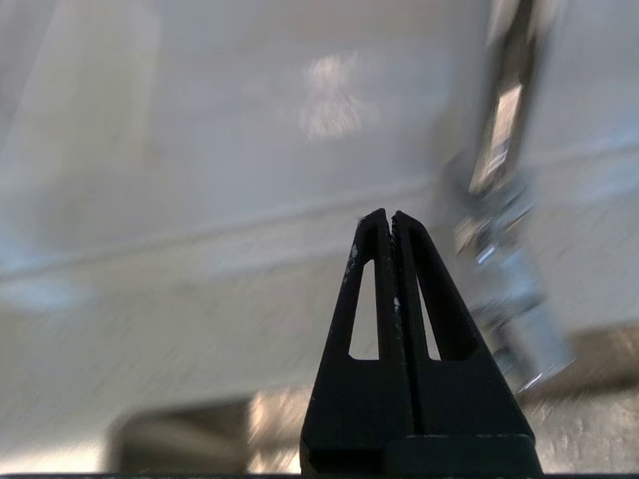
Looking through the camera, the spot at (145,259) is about 350 mm away.
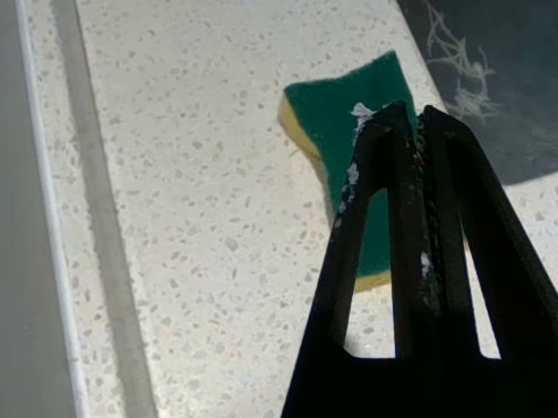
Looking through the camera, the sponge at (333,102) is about 315 mm away.
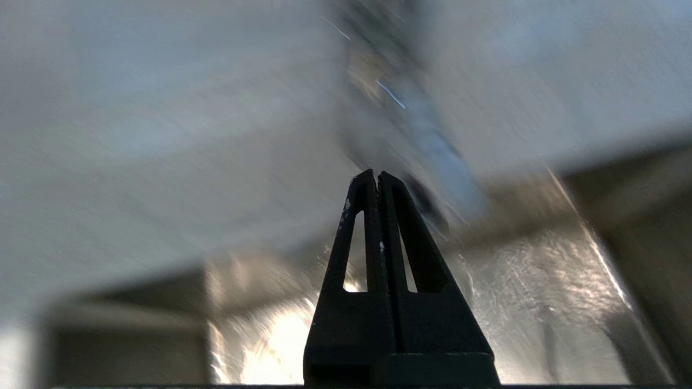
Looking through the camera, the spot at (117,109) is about 267 mm away.
